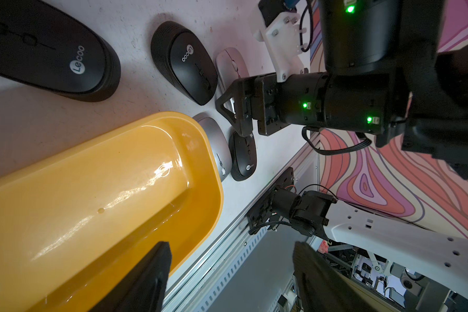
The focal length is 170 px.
[request] What lateral offset do the fingertips have to make up to be aligned with the storage box near (89,189) (mm)? Positive means right.
[reply] -148
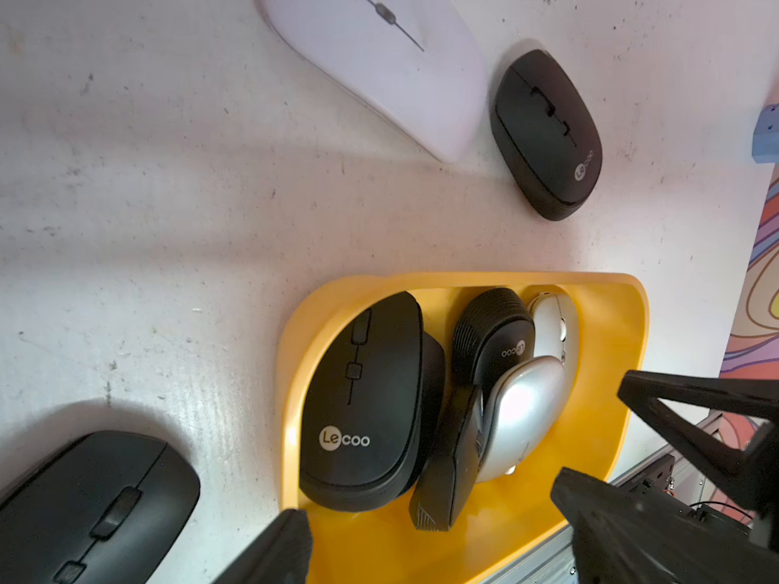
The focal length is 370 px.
[request] What lateral offset do the fingertips have to make up to be aligned with the yellow storage box near (395,570) (mm)? Count right as positive.
[reply] -24
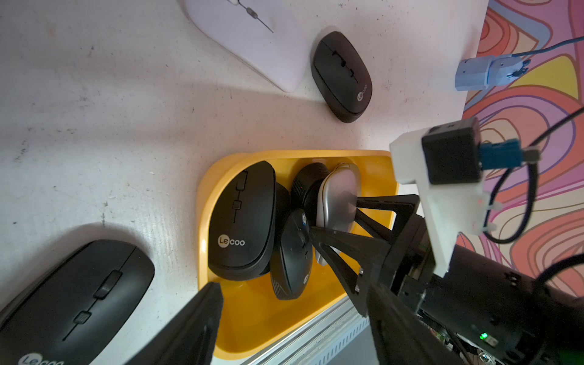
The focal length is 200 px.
[request] What lateral offset do the fingertips have to make up to be aligned with the black mouse near (76,303) (mm)? Use signs: + is right.
[reply] -135
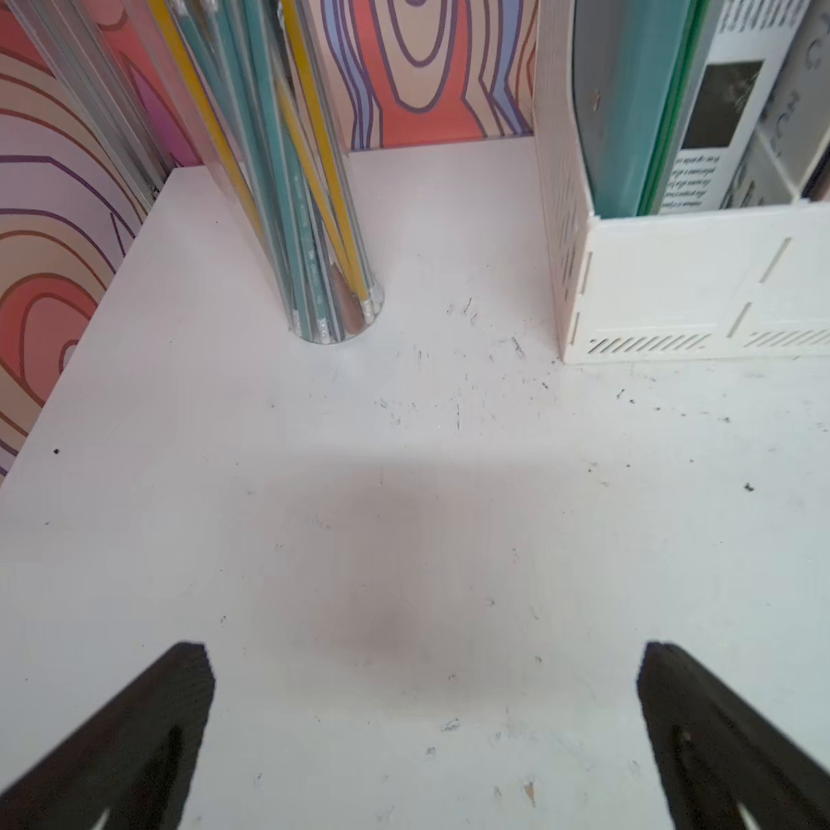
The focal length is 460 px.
[request] What lateral offset do the fingertips have to make up to be aligned with the white file holder near (761,288) (mm)? Positive means right.
[reply] +158
